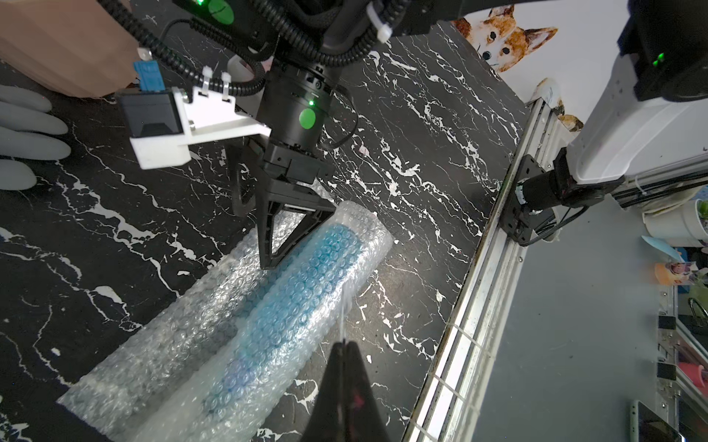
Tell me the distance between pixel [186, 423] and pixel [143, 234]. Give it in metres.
0.173 metres
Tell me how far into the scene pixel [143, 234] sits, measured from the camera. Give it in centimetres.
26.0 centimetres
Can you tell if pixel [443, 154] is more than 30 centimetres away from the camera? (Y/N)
Y
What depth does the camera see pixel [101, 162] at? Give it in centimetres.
26.1 centimetres
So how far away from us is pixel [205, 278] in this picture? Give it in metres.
0.272 metres
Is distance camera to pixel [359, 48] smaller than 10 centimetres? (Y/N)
N
